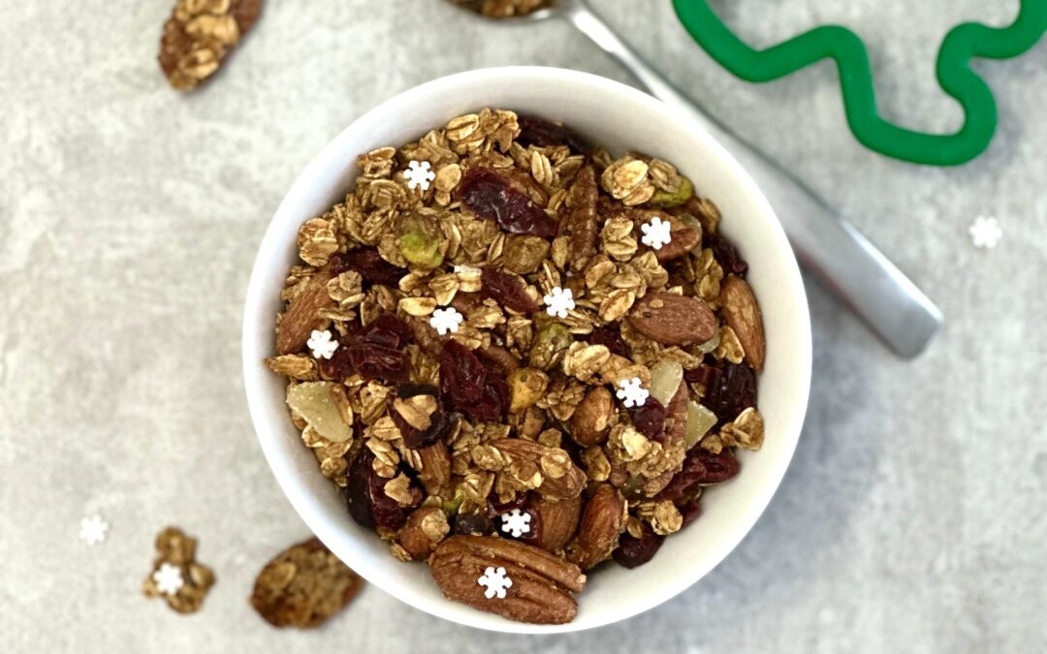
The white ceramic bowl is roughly 12 centimetres across.
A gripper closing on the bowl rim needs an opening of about 12 centimetres.
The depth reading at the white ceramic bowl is 34 centimetres.
